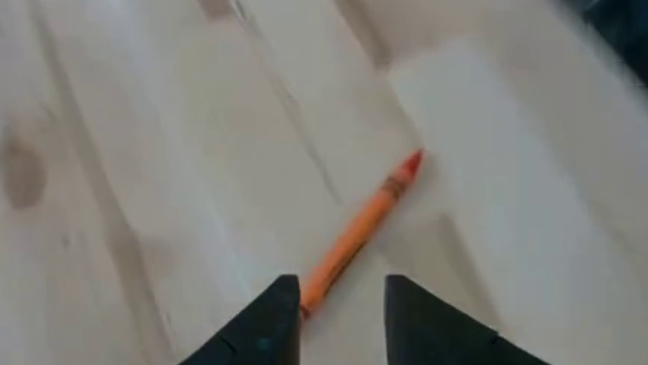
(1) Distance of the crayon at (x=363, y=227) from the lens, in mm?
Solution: Around 190 millimetres
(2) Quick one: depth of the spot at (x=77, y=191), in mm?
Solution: Around 195 millimetres
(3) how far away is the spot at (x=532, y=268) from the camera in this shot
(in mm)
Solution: Around 188 millimetres
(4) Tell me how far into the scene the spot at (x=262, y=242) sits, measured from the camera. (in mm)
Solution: Around 189 millimetres
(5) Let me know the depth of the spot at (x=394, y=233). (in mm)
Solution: Around 192 millimetres
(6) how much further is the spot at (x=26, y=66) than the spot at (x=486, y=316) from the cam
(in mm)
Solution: Around 42 millimetres
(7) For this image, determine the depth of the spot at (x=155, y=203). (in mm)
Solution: Around 194 millimetres
